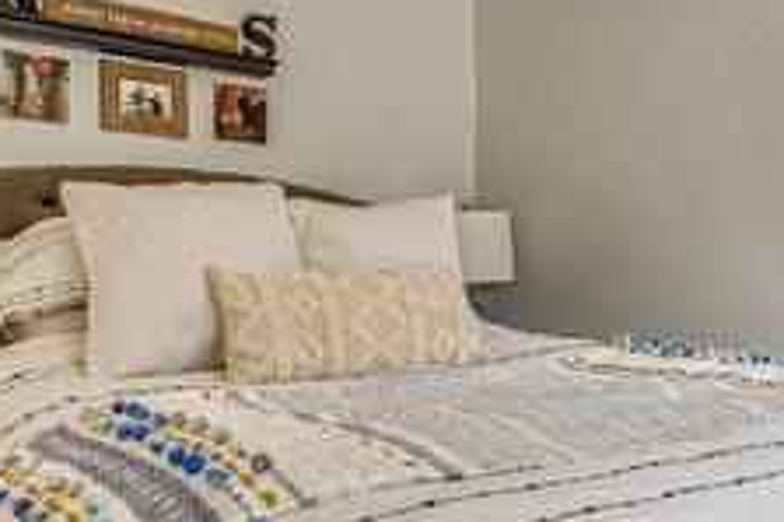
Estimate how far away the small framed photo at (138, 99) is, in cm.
262.5
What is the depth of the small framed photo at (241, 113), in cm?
283.6
